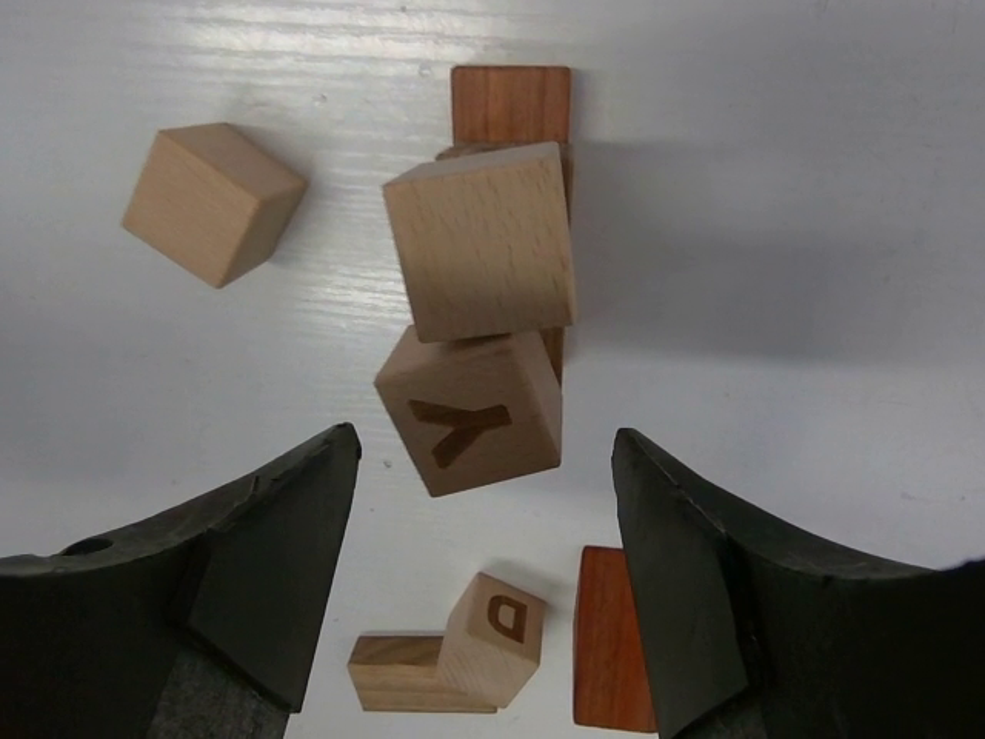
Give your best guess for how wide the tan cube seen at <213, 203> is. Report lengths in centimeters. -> My estimate is 3.9 centimeters.
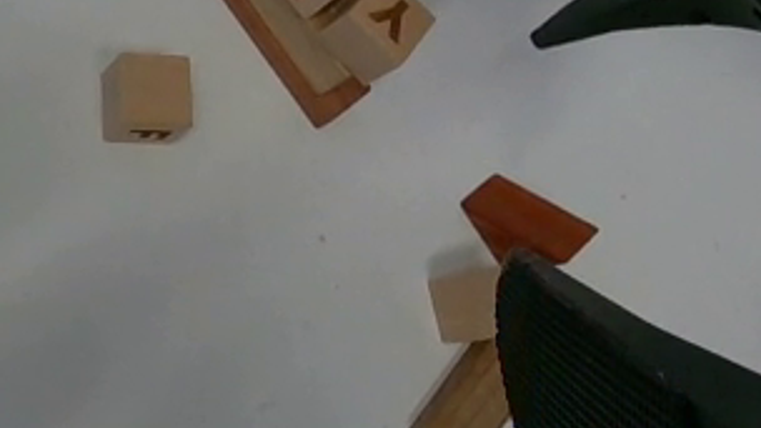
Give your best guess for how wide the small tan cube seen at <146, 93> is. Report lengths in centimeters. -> My estimate is 3.6 centimeters.
